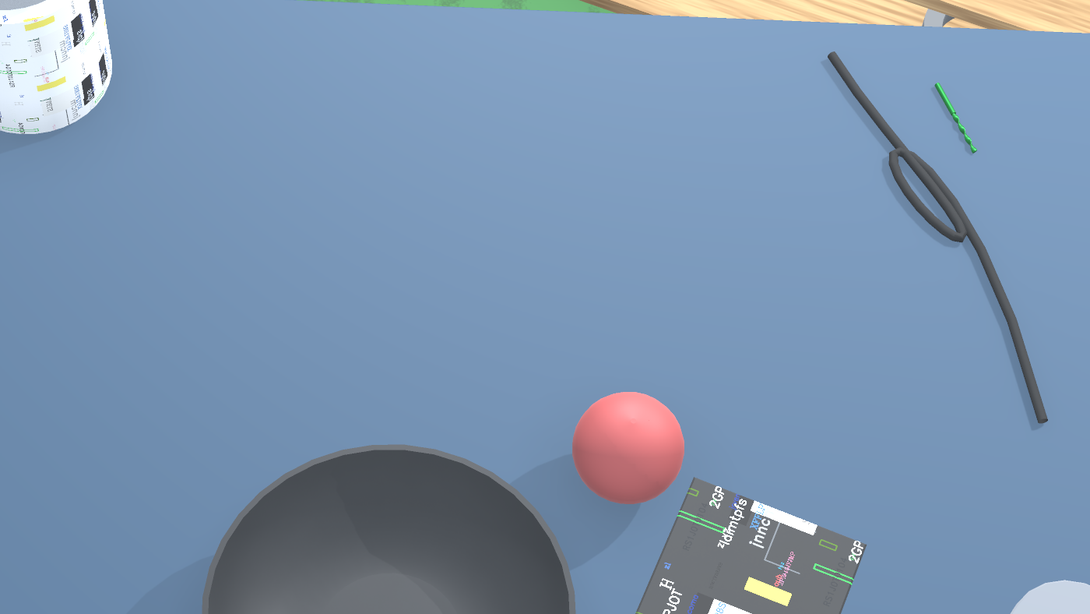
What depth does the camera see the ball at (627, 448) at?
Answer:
Around 117.1 cm.
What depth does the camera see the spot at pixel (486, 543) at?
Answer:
Around 118.1 cm.
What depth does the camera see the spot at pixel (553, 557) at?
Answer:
Around 115.5 cm.
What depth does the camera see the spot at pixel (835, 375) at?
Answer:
Around 126.2 cm.
